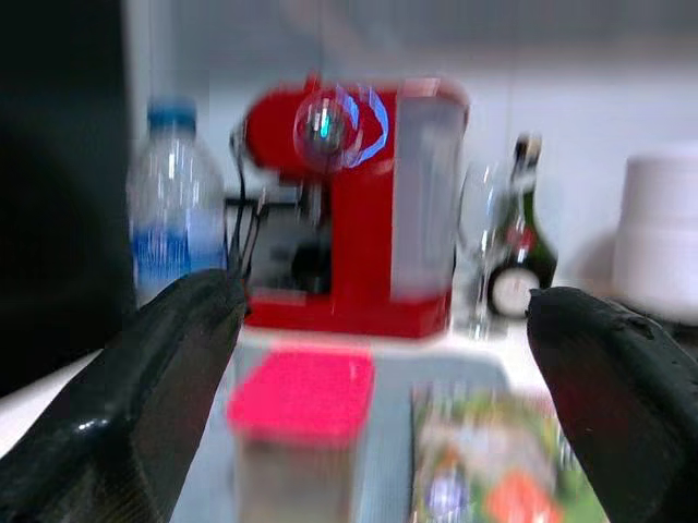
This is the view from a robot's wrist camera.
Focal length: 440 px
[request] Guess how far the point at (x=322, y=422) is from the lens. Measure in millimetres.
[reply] Somewhere near 198 millimetres.
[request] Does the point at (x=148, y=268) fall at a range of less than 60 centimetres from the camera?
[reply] yep
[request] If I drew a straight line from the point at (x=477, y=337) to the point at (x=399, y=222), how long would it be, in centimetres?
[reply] Roughly 17.3 centimetres.
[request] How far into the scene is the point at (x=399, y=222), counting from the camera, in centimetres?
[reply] The depth is 46.5 centimetres.
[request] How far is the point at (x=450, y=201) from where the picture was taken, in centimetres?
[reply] 48.5 centimetres, roughly.
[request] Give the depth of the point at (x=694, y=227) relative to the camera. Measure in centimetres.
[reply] I'd estimate 41.9 centimetres.
